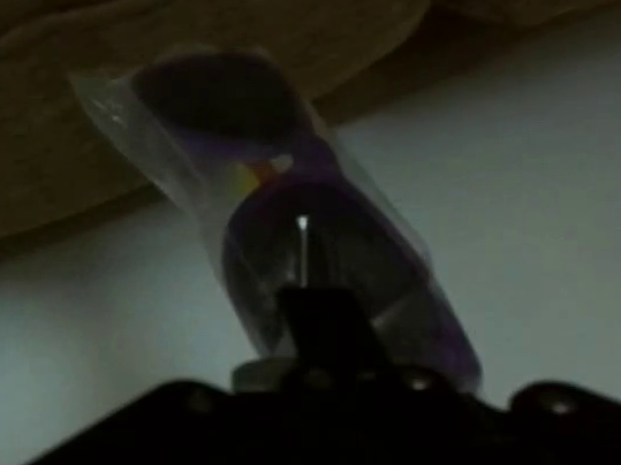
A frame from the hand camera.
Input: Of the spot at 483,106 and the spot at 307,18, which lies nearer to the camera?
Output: spot at 307,18
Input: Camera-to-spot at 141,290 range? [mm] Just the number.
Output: 467
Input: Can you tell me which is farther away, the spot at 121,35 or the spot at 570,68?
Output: spot at 570,68
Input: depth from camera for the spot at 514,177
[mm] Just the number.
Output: 441
